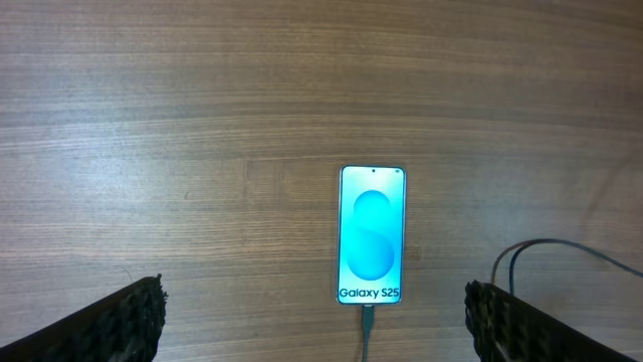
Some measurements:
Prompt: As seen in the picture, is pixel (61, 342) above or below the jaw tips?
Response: below

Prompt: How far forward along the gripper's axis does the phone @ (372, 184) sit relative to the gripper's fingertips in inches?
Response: 9.4 in

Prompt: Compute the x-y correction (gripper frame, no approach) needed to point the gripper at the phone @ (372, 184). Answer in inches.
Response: 2.1 in right; 3.3 in down

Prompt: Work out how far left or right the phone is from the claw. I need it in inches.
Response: 2.1 in right

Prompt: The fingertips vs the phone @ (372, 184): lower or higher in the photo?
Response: lower

